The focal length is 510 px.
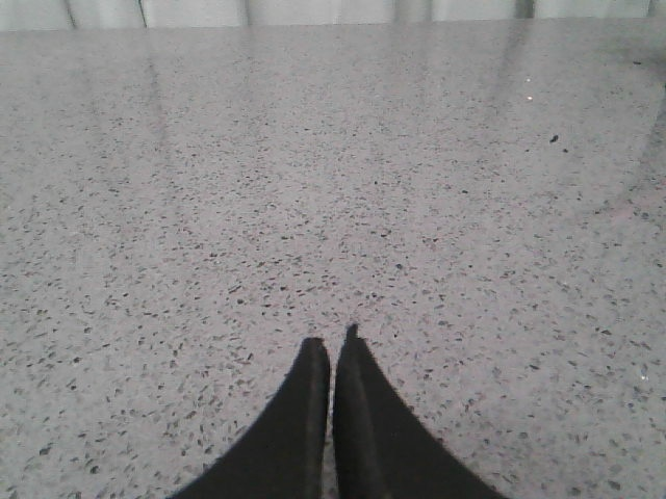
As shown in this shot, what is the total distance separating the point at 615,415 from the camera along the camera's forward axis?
157 millimetres

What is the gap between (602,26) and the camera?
542mm

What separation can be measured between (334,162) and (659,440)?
0.658ft

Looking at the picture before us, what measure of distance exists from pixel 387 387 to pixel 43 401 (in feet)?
0.420

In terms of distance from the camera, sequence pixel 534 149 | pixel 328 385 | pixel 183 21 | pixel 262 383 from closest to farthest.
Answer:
pixel 328 385 → pixel 262 383 → pixel 534 149 → pixel 183 21

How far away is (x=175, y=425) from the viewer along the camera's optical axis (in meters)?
0.156

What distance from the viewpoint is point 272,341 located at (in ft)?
0.601

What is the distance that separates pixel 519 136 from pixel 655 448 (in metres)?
0.213

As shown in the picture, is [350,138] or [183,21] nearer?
[350,138]

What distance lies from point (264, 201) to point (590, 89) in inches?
10.86

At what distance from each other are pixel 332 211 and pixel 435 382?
10.8 centimetres

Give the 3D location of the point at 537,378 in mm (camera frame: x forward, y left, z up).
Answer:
(168, -66, -49)

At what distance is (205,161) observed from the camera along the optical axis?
30.0 cm

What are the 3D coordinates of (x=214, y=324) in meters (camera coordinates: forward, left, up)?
(0.190, 0.044, -0.036)

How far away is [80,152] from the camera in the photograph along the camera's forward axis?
312 millimetres

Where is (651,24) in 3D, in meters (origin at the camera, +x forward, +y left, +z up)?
(0.549, -0.338, 0.217)

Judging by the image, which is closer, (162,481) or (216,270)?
(162,481)

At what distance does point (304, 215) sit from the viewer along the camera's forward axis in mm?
250

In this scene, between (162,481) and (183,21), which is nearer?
(162,481)

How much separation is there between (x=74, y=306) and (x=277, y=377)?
3.50 inches

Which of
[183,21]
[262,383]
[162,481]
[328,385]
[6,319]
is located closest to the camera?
[328,385]

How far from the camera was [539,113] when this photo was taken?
0.352 meters

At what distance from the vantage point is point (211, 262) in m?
0.221
